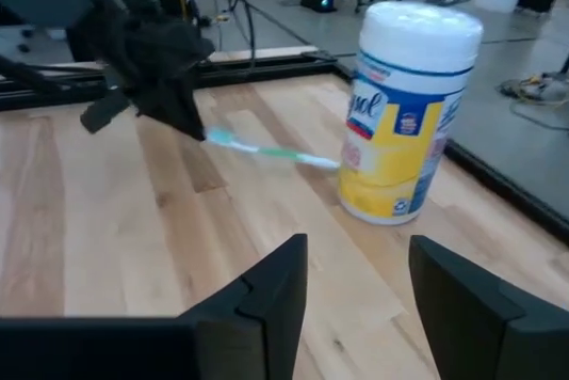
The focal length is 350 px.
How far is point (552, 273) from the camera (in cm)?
36.7
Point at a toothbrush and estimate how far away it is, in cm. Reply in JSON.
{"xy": [217, 136], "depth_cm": 50.7}
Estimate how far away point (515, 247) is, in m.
0.39
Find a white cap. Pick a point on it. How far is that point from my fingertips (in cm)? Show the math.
Where the fingertips would meet: at (359, 248), depth ~ 10.9 cm
White cap: at (419, 36), depth ~ 27.3 cm
Ahead = object depth - fingertip depth = 27.3 - 10.9 = 16.4 cm
Right of the fingertips ~ 6.3 cm
Down from the fingertips ~ -13.9 cm
Total distance = sqrt(ahead**2 + right**2 + down**2) = sqrt(16.4**2 + 6.3**2 + (-13.9)**2) = 22.4 cm
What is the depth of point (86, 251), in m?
0.33
